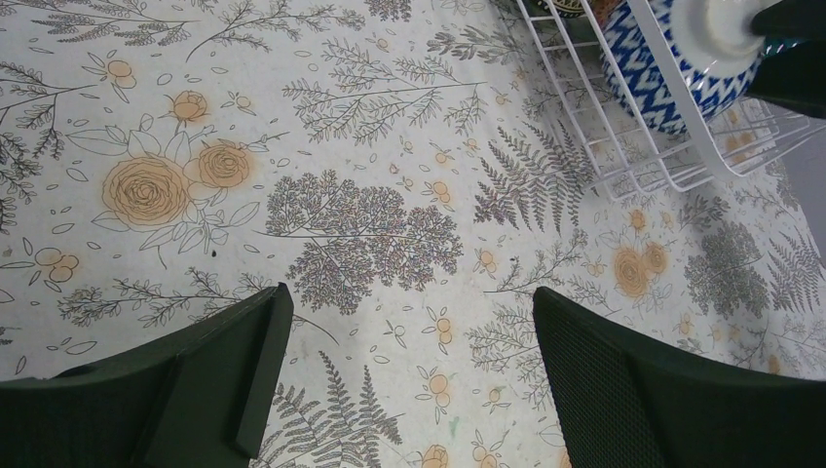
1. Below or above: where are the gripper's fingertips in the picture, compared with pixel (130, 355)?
above
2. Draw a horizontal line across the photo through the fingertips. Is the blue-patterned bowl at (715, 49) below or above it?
above
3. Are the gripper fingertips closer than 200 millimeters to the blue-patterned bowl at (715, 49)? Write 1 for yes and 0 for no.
0
